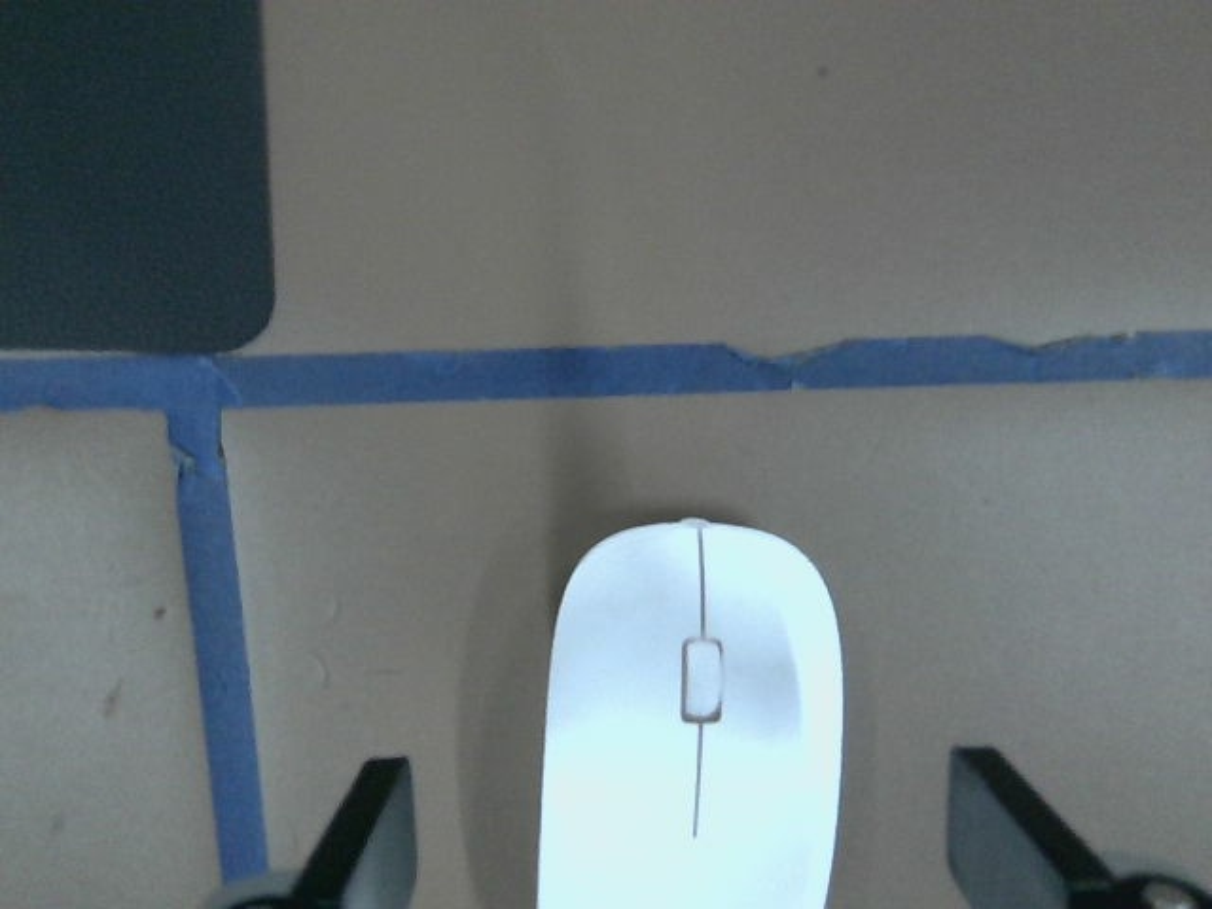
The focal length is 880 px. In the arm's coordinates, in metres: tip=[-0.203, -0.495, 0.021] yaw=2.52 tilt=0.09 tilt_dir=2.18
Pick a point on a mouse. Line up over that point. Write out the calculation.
Mouse: at (692, 739)
Going straight down, the gripper lands at: (671, 760)
Gap right in the picture ≈ 0.003 m
Gap up in the picture ≈ 0.004 m
Picture right, in the arm's axes = (cos(yaw), sin(yaw)) = (cos(2.52), sin(2.52)) = (-0.813, 0.582)
Picture up, in the arm's axes = (-sin(yaw), cos(yaw)) = (-0.582, -0.813)
Move = gap right × picture right + gap up × picture up = 0.003 × (-0.813, 0.582) + 0.004 × (-0.582, -0.813) = (-0.005, -0.002) m
New position = tip + move = (-0.203, -0.495) + (-0.005, -0.002) = (-0.208, -0.497) m
Length of the move = √((-0.005)² + (-0.002)²) = 0.005 m
Lined up already (within 0.02 m)? 0.005 < 0.02, so yes
